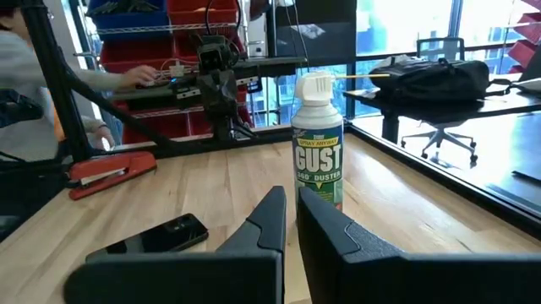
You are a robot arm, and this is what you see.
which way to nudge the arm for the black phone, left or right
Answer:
Left, no doubt.
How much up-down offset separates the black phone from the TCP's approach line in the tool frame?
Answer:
Estimate: 7.5 inches down.
